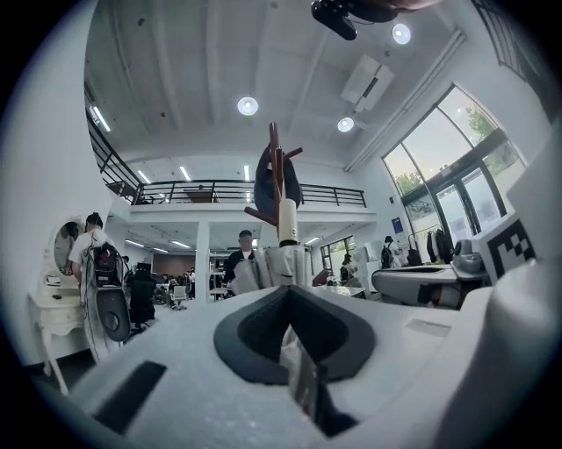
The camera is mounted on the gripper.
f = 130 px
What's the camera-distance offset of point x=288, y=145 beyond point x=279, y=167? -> Roughly 4.06 m.
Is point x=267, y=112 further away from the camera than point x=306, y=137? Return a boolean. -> False
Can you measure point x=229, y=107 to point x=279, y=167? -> Roughly 4.67 m.
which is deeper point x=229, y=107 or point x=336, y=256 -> Point x=336, y=256.
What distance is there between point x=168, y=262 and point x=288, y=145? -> Roughly 6.88 m.
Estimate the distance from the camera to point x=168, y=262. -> Roughly 4.53 m.
